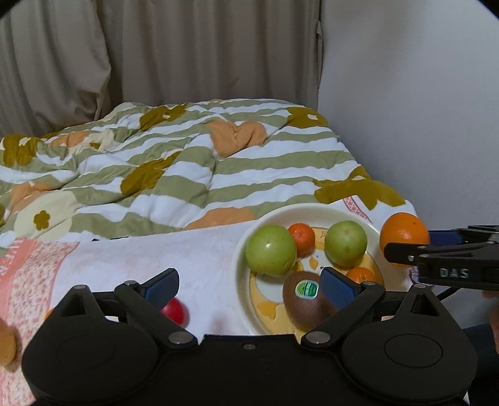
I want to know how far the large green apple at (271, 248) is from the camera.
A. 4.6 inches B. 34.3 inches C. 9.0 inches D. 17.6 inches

C

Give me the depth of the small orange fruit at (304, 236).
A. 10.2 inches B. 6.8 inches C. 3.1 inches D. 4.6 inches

A

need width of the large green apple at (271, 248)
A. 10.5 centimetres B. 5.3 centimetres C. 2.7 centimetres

B

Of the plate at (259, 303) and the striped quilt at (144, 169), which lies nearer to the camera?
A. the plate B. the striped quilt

A

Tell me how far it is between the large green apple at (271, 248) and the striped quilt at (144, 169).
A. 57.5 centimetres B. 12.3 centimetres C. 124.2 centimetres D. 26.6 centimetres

A

